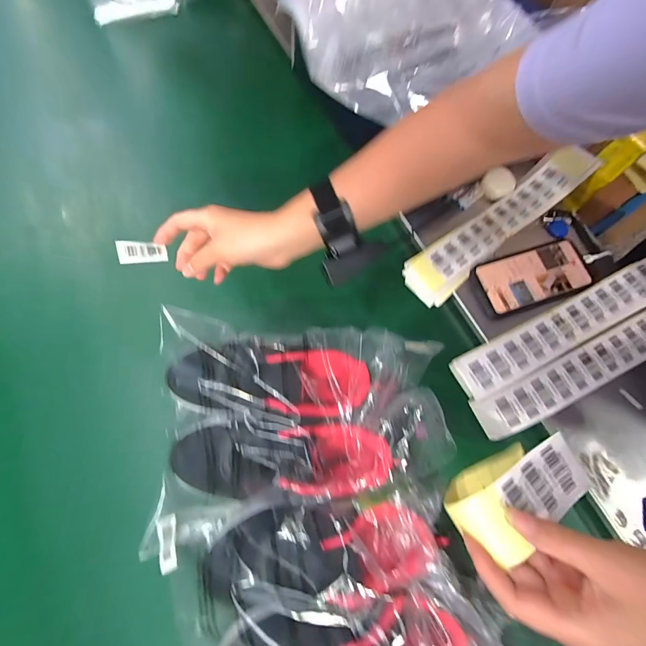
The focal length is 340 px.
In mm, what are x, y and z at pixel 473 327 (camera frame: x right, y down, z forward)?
(212, 6, 485)

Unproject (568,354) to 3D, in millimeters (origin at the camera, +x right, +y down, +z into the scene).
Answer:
(316, 40, 443)

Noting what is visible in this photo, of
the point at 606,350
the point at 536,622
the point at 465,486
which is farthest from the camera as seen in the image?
the point at 606,350

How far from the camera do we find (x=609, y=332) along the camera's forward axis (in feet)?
1.479

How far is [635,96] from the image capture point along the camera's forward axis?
8.48 inches

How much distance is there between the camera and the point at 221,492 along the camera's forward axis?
38.8cm

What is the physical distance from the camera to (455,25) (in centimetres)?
49.1

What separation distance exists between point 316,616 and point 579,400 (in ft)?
1.269

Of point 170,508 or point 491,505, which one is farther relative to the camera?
point 170,508

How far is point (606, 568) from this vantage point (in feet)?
0.700

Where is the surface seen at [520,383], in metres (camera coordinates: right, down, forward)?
(0.249, 0.076, 0.434)

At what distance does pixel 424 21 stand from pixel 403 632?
710mm

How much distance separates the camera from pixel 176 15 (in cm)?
67.5

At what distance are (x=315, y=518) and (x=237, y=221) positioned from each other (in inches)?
12.40

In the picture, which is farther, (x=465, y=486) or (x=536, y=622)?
(x=465, y=486)

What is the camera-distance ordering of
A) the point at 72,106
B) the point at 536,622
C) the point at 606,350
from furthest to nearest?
the point at 72,106 > the point at 606,350 > the point at 536,622

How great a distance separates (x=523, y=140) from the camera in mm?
291

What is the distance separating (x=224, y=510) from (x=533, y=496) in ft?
1.052

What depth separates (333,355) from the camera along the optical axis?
41.2 centimetres

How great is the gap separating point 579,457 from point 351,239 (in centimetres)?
38.5

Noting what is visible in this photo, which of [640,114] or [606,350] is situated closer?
[640,114]

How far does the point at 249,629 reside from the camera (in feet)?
1.020

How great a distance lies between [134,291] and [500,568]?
0.564 meters
